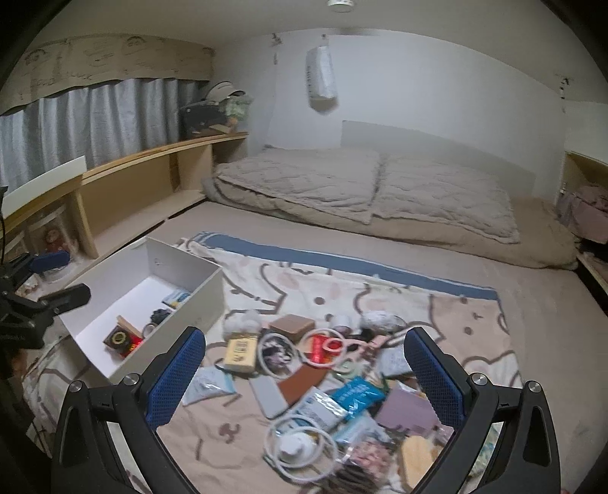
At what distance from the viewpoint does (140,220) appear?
82.6 cm

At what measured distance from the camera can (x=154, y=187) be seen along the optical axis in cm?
102.0

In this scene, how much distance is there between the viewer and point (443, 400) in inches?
2.48

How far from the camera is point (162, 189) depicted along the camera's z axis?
107.2 cm

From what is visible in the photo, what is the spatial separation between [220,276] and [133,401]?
371mm

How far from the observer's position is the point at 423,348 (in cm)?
8.4

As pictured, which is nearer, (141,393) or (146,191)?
(141,393)

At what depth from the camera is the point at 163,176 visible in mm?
1046

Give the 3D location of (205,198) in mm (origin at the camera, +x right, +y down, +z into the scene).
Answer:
(-490, -300, 1056)

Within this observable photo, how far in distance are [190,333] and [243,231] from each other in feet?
2.340

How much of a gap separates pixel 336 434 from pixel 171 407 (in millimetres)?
272

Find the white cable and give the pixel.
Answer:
[300, 452]

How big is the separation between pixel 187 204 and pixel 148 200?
290mm

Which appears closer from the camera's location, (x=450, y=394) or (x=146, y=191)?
(x=450, y=394)

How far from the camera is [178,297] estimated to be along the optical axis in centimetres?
45.6

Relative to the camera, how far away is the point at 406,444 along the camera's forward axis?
0.220 m

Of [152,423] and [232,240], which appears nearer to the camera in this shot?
[152,423]

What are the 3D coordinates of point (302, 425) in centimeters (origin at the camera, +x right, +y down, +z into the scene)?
(-0.1, 22.5, 25.4)
